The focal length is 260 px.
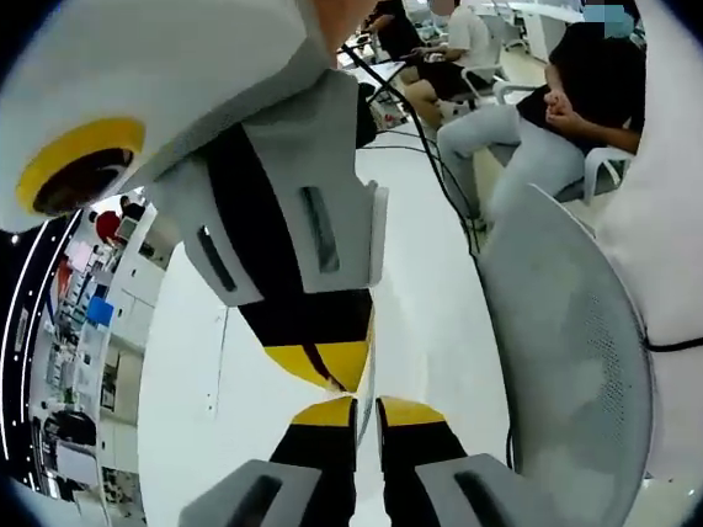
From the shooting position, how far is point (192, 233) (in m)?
0.078

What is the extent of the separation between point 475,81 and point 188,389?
6.373 ft

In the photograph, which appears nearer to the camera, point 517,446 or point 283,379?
point 517,446

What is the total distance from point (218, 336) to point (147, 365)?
0.540 m

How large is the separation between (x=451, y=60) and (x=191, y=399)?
204.1 cm

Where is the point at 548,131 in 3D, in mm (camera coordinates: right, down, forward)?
(614, -434, 570)

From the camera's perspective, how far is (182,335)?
671mm

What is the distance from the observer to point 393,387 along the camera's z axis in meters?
0.339

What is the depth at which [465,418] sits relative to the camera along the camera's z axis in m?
0.270

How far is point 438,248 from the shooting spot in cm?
42.2

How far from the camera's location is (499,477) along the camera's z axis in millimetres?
39

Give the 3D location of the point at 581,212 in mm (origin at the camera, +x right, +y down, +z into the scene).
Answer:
(744, -181, 590)

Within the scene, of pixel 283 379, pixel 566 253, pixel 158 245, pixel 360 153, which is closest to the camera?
pixel 566 253

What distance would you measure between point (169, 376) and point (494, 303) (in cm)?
88.6

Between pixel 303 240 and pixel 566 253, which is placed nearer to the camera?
pixel 303 240

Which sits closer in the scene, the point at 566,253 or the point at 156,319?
the point at 566,253

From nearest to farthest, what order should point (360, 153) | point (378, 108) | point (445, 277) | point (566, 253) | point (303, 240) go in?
point (303, 240)
point (566, 253)
point (445, 277)
point (360, 153)
point (378, 108)

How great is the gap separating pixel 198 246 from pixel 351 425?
0.083 metres

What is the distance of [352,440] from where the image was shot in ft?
0.230

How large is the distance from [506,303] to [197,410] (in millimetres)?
701

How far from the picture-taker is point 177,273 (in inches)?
35.60

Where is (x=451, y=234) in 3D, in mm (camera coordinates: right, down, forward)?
(170, -51, 423)

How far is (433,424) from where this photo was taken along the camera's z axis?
73 mm
